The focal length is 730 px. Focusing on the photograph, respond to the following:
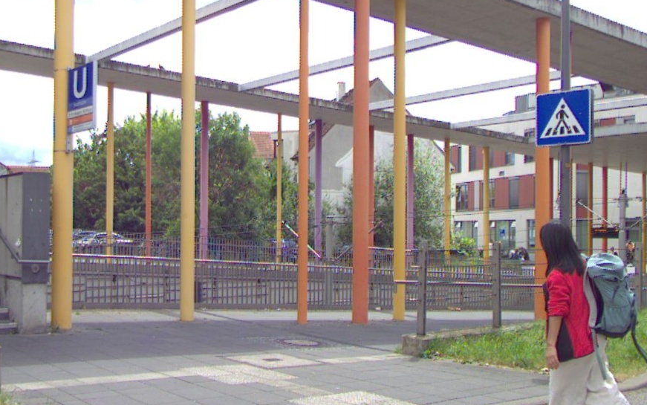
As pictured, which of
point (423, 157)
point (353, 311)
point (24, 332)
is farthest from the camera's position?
point (423, 157)

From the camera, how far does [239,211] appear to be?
115ft

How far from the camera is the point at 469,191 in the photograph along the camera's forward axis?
80.1m

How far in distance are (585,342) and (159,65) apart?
19593mm

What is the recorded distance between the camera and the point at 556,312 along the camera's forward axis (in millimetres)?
5330

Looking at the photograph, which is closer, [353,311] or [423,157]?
[353,311]

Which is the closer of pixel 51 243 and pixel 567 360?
pixel 567 360

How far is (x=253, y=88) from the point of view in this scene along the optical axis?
84.6ft

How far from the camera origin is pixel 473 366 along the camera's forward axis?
816 centimetres

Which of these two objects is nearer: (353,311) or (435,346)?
(435,346)

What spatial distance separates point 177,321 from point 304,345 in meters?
2.43

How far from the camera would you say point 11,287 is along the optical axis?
28.6 ft

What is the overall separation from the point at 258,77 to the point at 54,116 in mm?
15767

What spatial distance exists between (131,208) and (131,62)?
66.0 feet

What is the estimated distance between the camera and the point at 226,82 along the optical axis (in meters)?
24.8

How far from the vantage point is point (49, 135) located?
30.2 feet

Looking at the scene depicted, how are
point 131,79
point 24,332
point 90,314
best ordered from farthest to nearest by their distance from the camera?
1. point 131,79
2. point 90,314
3. point 24,332

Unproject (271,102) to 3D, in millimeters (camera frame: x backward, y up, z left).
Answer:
(-28446, 3684, 2081)

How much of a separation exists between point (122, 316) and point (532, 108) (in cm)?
618

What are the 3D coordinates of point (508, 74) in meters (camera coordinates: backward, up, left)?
(-24.74, 3.85, -5.59)

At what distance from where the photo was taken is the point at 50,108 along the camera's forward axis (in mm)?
9250

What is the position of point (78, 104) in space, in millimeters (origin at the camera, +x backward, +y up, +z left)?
(-8858, 1194, 3080)

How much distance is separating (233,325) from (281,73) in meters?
14.3
